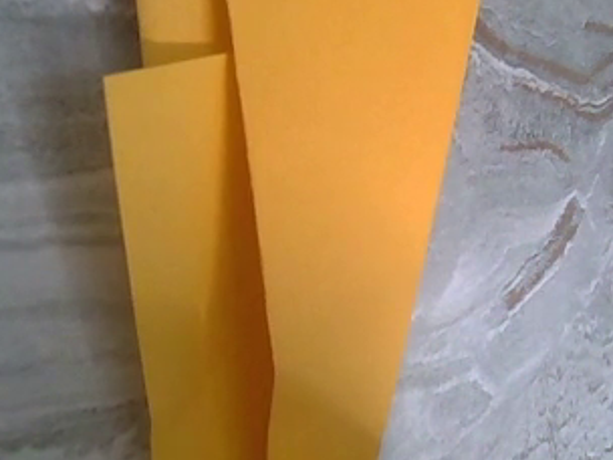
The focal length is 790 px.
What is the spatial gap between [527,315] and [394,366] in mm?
39

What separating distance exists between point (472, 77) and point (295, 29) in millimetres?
37

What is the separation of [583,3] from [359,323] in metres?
0.07

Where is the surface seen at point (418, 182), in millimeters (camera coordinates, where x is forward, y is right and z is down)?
(82, 12, -5)

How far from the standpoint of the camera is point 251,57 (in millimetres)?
70

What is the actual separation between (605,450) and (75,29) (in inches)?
4.60

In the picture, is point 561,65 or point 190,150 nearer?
point 190,150

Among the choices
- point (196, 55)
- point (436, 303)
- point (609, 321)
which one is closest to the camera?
point (196, 55)

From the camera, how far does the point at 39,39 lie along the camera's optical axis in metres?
0.07

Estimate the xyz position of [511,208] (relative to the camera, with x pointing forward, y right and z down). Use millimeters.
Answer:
(110, 29, -3)

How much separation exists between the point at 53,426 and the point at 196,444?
13mm

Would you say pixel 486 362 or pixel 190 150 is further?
pixel 486 362

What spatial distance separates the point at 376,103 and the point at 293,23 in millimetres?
12

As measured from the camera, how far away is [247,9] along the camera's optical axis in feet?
0.23

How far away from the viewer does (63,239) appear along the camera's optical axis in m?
0.07

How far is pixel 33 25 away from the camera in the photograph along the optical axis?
2.53 inches

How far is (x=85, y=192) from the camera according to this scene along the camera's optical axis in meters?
0.07

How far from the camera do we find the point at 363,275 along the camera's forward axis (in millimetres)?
80

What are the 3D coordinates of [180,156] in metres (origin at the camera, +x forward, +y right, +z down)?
(0.069, -0.010, -0.006)

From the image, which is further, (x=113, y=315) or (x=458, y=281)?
(x=458, y=281)

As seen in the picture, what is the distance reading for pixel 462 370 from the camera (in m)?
0.11

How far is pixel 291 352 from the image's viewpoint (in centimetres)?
7.7

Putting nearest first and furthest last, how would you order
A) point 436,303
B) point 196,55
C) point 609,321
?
point 196,55 < point 436,303 < point 609,321
